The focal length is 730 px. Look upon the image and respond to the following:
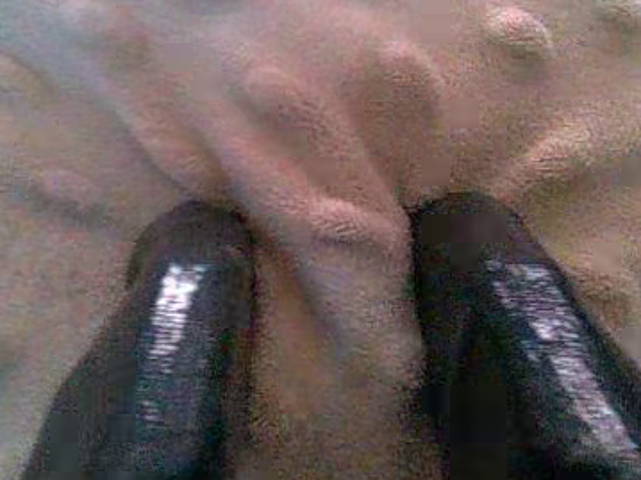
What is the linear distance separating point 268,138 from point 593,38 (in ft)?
0.181

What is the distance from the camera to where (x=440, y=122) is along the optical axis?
98mm

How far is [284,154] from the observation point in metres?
0.090

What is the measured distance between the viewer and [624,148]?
0.109 metres

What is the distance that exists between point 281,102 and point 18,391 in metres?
0.048

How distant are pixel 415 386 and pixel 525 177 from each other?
0.119ft

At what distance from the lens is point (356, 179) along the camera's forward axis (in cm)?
9.0

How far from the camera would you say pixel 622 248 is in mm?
112

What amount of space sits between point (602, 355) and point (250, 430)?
0.122 feet

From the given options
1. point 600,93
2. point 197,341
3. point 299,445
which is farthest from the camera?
point 600,93

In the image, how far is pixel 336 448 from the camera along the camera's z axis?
0.089 metres

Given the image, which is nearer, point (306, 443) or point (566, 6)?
point (306, 443)

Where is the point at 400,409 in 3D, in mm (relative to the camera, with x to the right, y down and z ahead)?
(9, 19, 86)

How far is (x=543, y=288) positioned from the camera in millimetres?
71

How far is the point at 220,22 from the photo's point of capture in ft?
0.306

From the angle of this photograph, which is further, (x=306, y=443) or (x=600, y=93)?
(x=600, y=93)

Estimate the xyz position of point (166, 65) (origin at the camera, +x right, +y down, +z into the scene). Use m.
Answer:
(-0.020, -0.023, 0.093)

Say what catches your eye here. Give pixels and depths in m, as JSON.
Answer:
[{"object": "pillow", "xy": [63, 8], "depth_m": 0.094}]
